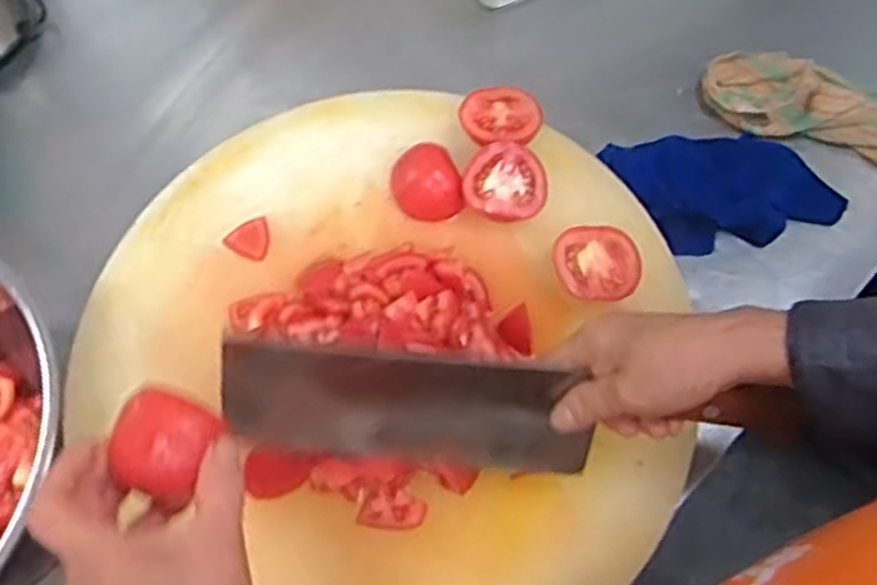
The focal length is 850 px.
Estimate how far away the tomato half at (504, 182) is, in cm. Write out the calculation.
Opposite edges: (462, 182), (547, 182)
True span: about 6.8 cm
Span in the image = 547 - 462 = 85 px
Depth = focal length * true span / span in the image = 850 * 6.8 / 85 = 68.0 cm
